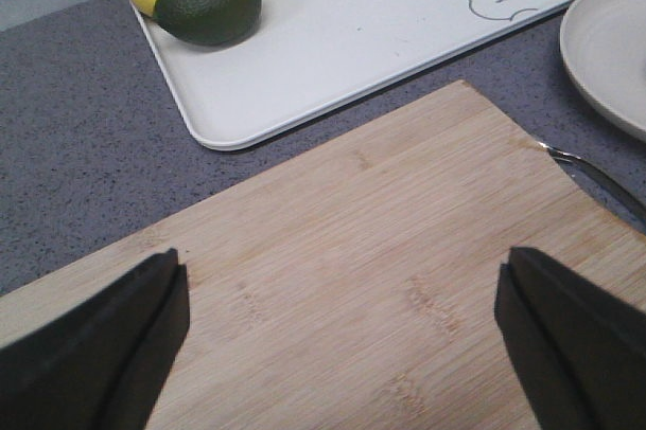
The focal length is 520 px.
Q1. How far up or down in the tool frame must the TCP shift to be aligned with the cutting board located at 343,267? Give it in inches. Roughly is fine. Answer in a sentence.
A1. For the arm to point straight at the cutting board located at 343,267, its up/down shift in the gripper's own frame is 3 in down.

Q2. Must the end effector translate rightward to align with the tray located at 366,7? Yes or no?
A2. Yes.

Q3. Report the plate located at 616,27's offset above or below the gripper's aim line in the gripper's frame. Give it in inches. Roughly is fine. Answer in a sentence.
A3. In the gripper's own frame, the plate located at 616,27's up/down displacement from the approach line is 1 in up.

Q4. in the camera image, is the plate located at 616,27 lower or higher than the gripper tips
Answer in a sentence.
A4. In the camera image, the plate located at 616,27 appears higher than the gripper tips.

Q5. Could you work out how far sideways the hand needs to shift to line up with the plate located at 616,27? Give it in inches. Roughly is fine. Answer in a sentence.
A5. The side-to-side move that centers the gripper on the plate located at 616,27 is 8 in to the right.

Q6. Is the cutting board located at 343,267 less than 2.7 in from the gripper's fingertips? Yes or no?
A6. No.

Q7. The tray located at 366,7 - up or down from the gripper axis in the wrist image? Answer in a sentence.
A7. Going by the hand-eye camera, the hand must shift toward the tray located at 366,7 up.

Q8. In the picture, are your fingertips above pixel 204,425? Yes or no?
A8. Yes.

